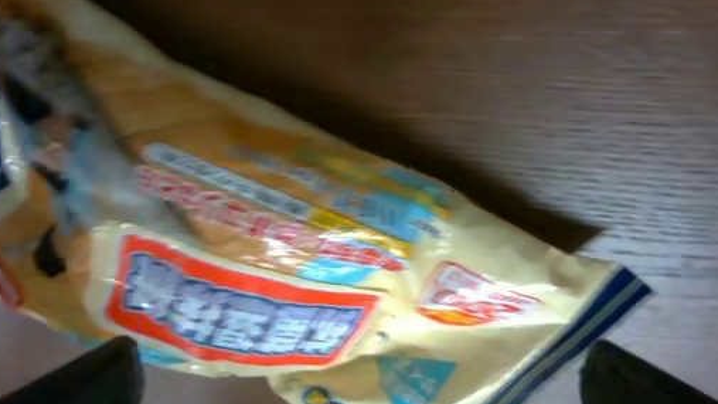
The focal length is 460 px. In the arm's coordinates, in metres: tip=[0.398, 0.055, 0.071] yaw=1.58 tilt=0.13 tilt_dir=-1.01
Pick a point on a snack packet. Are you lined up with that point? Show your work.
Snack packet: at (167, 219)
Where the gripper would land: (379, 234)
Offset right in the image ~ -0.058 m
Offset up in the image ~ 0.010 m
Image right, in the arm's axes = (cos(yaw), sin(yaw)) = (cos(1.58), sin(1.58)) = (-0.009, 1.000)
Image up, in the arm's axes = (-sin(yaw), cos(yaw)) = (-1.000, -0.009)
Move = offset right * image right + offset up * image up = -0.058 * (-0.009, 1.000) + 0.010 * (-1.000, -0.009) = (-0.009, -0.058) m
Goal = tip + move = (0.398, 0.055) + (-0.009, -0.058) = (0.389, -0.003) m
Length of the move = sqrt((-0.009)**2 + (-0.058)**2) = 0.059 m
Lined up (within 0.02 m)? 0.059 >= 0.02, so no
